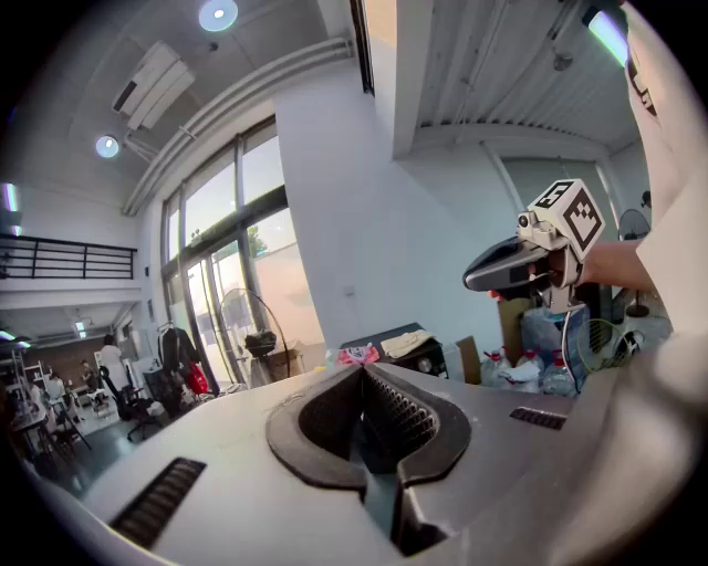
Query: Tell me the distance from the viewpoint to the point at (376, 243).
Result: About 59.2 inches.
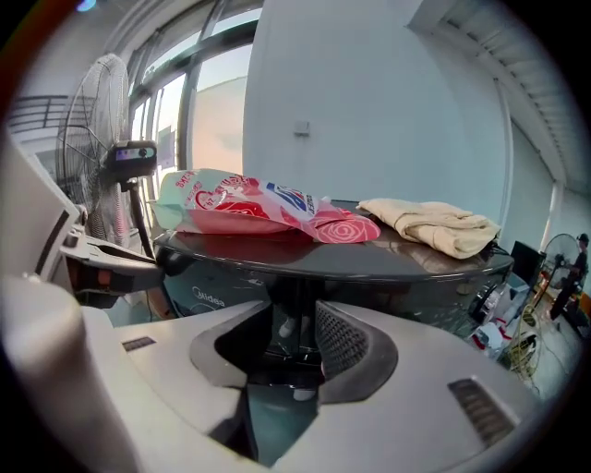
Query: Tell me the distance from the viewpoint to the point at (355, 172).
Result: About 28.8 inches.
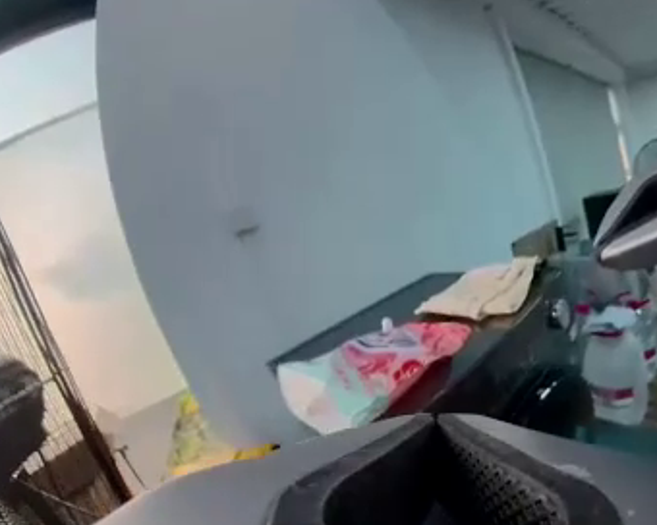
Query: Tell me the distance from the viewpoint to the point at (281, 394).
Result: About 40.2 inches.
